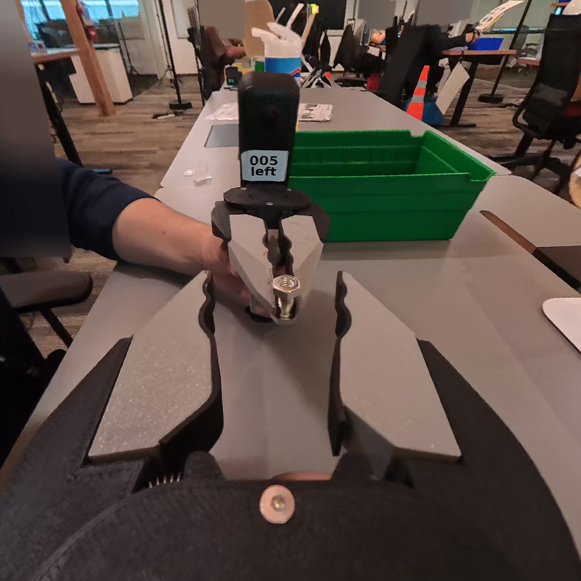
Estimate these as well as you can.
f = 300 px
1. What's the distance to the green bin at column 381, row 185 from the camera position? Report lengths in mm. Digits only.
384
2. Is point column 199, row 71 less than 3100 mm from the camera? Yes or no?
No
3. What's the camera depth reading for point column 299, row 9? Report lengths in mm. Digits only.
3411
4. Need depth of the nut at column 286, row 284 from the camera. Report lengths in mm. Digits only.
153
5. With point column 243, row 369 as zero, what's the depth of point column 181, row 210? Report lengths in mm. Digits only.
248
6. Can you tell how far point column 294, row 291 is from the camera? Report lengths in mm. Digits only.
149
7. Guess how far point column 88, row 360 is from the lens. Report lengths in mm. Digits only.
279
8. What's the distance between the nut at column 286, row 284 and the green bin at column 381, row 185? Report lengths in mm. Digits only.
288
